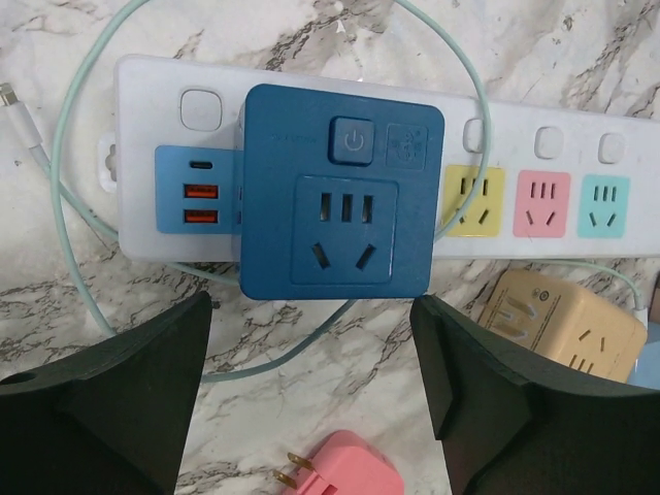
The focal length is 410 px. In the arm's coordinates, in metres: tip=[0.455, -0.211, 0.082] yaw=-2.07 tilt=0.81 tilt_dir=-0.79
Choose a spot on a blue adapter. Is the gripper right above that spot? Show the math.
Blue adapter: at (340, 179)
Spot straight below the gripper: (285, 277)
Offset right in the image ~ -0.002 m
Offset up in the image ~ 0.042 m
Image right, in the arm's axes = (cos(yaw), sin(yaw)) = (cos(-2.07), sin(-2.07)) = (-0.479, -0.878)
Image up, in the arm's axes = (-sin(yaw), cos(yaw)) = (0.878, -0.479)
Move = offset right * image right + offset up * image up = -0.002 * (-0.479, -0.878) + 0.042 * (0.878, -0.479) = (0.038, -0.018) m
Target = tip + move = (0.455, -0.211) + (0.038, -0.018) = (0.493, -0.229) m
Length of the move = sqrt(0.038**2 + (-0.018)**2) = 0.042 m
Lined up (within 0.02 m)? 0.042 >= 0.02, so no
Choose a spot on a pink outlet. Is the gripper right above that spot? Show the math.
Pink outlet: at (543, 191)
Spot straight below the gripper: (285, 277)
Offset right in the image ~ 0.129 m
Offset up in the image ~ 0.044 m
Image right, in the arm's axes = (cos(yaw), sin(yaw)) = (cos(-2.07), sin(-2.07)) = (-0.479, -0.878)
Image up, in the arm's axes = (-sin(yaw), cos(yaw)) = (0.878, -0.479)
Move = offset right * image right + offset up * image up = 0.129 * (-0.479, -0.878) + 0.044 * (0.878, -0.479) = (-0.023, -0.134) m
Target = tip + move = (0.455, -0.211) + (-0.023, -0.134) = (0.432, -0.345) m
Length of the move = sqrt((-0.023)**2 + (-0.134)**2) = 0.136 m
Lined up (within 0.02 m)? 0.136 >= 0.02, so no
